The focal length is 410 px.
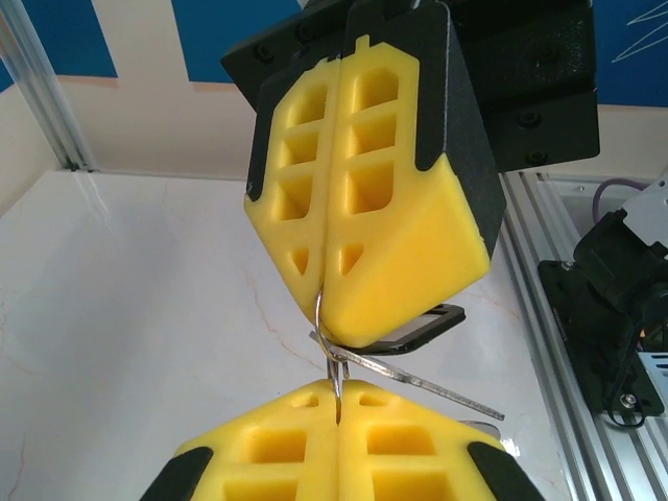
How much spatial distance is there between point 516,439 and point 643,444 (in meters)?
0.120

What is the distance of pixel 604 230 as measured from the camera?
1.259ft

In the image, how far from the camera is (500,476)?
0.185 ft

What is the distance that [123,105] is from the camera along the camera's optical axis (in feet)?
2.150

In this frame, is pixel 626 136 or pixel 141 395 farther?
pixel 626 136

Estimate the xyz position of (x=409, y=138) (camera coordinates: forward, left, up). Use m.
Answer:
(0.081, -0.015, 0.022)

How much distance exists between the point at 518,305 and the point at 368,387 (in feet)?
1.515

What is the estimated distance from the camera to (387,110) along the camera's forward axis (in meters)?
0.085

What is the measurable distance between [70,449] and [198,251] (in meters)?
0.259

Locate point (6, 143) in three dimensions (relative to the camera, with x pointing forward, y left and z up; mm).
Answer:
(592, 478, 155)

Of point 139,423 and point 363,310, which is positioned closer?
point 363,310

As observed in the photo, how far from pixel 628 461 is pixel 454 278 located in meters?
0.410

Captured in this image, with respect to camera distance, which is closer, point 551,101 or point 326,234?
point 326,234

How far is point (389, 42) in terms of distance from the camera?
91mm

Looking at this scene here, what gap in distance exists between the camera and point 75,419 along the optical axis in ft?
1.264

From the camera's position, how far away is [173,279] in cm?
50.9

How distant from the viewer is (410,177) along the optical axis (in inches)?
3.08

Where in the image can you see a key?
(384, 368)
